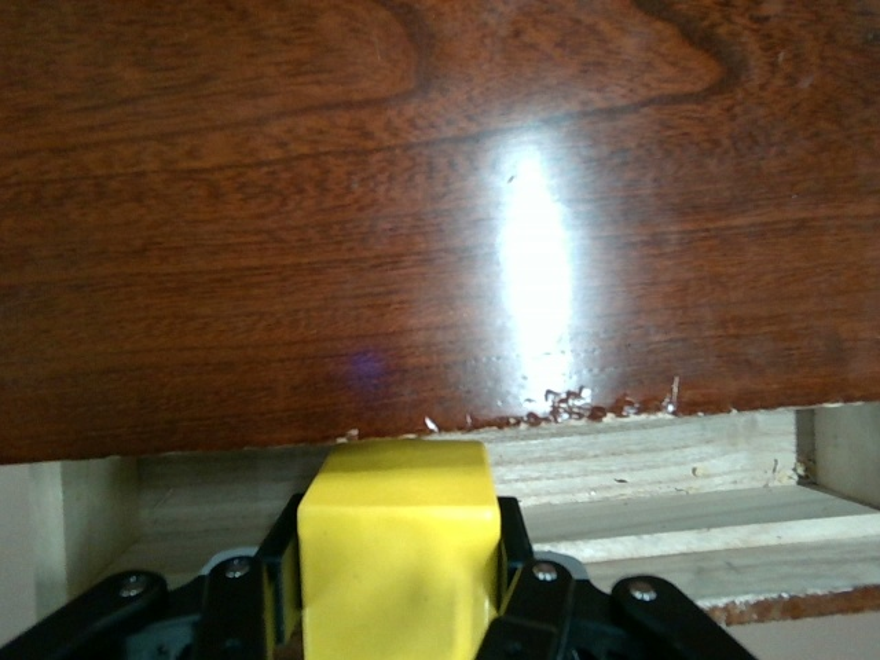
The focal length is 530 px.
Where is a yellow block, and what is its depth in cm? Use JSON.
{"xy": [399, 516], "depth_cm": 13.0}
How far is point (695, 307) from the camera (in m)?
0.152
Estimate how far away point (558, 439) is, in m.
0.238
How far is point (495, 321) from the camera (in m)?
0.146
